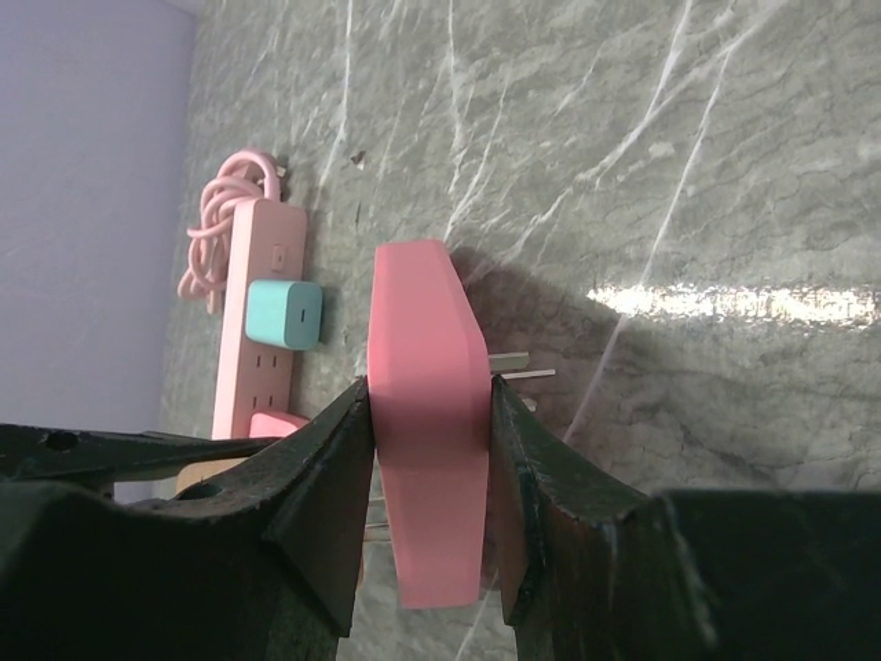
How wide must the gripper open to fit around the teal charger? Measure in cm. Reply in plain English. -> Looks like 4.8 cm.
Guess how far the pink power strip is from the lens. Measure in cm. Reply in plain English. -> I'd say 35.5 cm.
